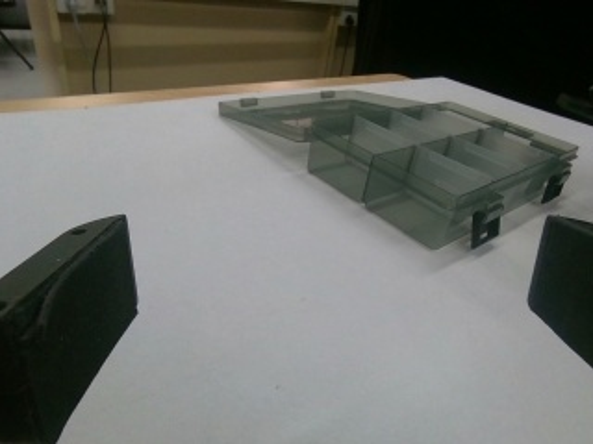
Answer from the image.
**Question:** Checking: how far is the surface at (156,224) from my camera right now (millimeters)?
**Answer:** 242 millimeters

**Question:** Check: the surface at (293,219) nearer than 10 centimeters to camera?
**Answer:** No

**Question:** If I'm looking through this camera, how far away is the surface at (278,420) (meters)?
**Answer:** 0.149 meters

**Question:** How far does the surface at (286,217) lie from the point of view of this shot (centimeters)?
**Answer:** 26.8 centimeters

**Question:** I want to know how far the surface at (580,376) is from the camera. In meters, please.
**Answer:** 0.187 meters

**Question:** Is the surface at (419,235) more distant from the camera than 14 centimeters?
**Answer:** Yes

